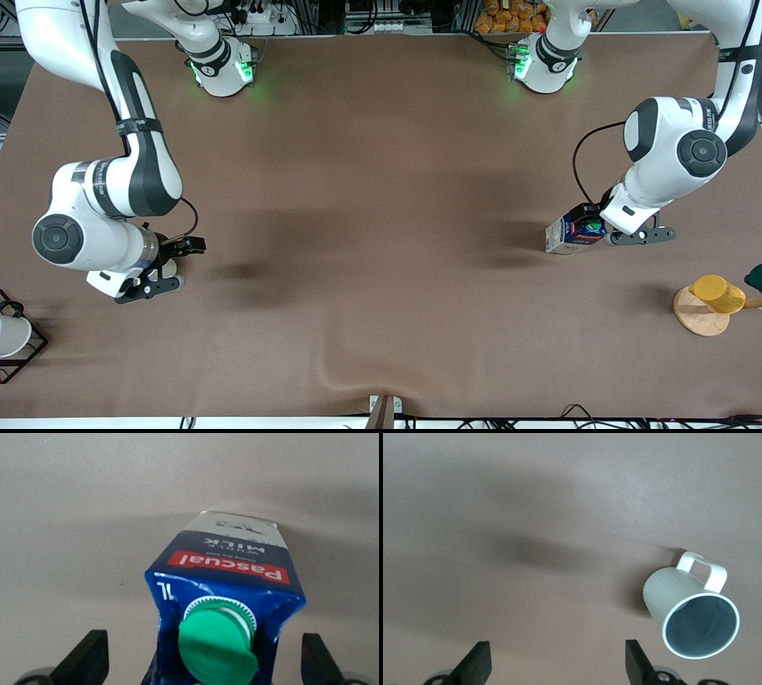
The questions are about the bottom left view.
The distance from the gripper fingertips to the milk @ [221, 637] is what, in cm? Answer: Distance is 3.9 cm.
